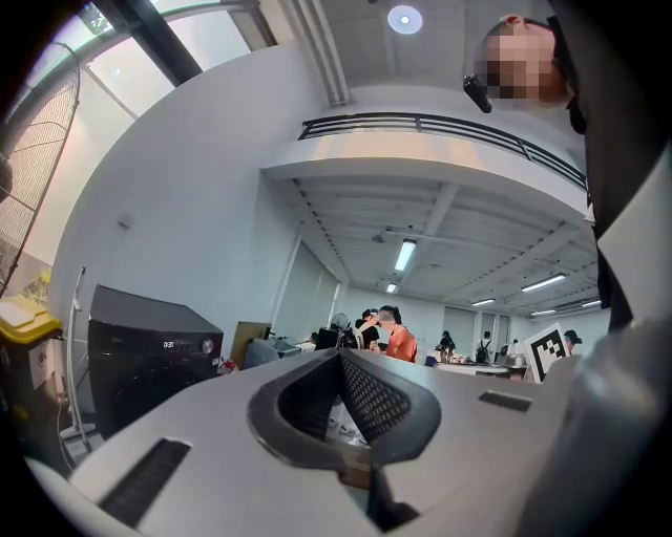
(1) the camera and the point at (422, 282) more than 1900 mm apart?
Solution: yes
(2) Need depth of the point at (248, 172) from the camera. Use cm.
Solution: 139.0
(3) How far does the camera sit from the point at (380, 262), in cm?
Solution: 405.2
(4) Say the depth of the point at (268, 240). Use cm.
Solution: 194.1
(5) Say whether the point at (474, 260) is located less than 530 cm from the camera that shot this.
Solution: yes
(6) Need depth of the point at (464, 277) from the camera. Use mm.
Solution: 3474
